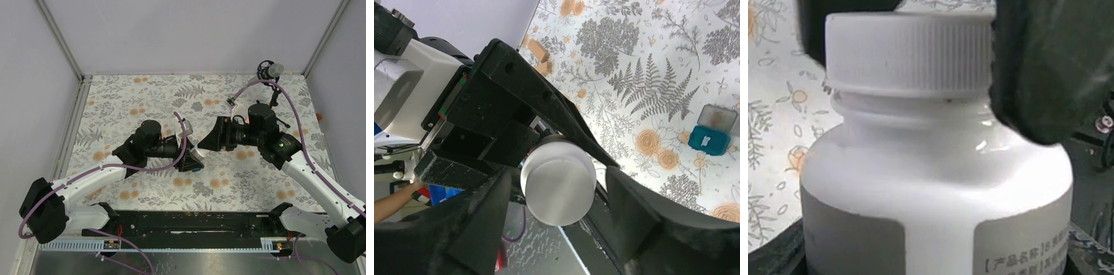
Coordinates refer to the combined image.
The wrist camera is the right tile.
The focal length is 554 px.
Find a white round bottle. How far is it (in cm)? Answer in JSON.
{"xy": [937, 180], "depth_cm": 8.3}
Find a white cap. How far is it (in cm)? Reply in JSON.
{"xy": [909, 54], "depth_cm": 8.0}
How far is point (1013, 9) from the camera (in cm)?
6.4
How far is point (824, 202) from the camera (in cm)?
8.8
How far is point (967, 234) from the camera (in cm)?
8.3
